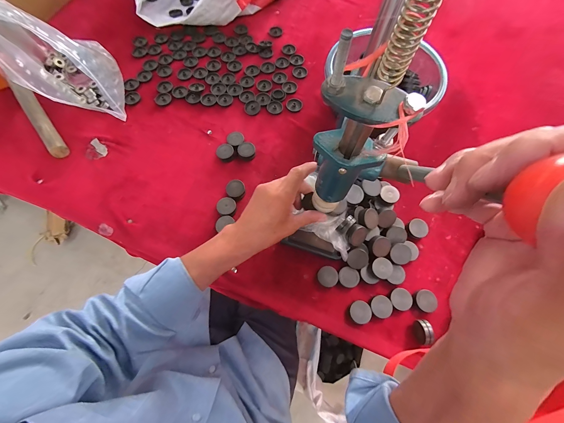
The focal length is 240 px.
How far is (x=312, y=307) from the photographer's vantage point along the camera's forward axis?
381 millimetres

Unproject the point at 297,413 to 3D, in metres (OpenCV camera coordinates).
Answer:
(0.060, 0.776, 0.921)

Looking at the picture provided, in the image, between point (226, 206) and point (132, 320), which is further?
point (226, 206)

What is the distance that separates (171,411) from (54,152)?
48.3cm

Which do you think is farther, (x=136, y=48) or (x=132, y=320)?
(x=136, y=48)

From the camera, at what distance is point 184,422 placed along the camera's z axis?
312 mm

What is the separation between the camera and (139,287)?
309 millimetres

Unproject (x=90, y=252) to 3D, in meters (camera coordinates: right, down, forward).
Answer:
(-0.906, 0.196, 1.132)

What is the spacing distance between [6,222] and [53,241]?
1.139 feet

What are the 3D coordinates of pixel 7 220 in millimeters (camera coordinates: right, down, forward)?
(-1394, 48, 1218)

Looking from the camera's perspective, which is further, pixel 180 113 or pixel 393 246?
pixel 180 113

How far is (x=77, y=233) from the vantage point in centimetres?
114.3

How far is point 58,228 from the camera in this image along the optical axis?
113.5cm

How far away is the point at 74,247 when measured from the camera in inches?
44.42

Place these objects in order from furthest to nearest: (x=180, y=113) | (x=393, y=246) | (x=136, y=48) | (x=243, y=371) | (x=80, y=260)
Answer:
(x=80, y=260), (x=136, y=48), (x=180, y=113), (x=243, y=371), (x=393, y=246)

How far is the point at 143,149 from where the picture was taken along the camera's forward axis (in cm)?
46.9

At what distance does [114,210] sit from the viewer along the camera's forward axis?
43.1 centimetres

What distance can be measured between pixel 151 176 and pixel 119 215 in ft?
0.29

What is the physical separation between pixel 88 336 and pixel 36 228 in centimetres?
131.0

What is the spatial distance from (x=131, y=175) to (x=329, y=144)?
1.303 feet

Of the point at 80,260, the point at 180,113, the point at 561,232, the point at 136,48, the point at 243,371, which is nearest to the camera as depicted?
the point at 561,232

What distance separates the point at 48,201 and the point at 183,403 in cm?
43.6

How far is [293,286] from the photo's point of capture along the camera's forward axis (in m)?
0.39
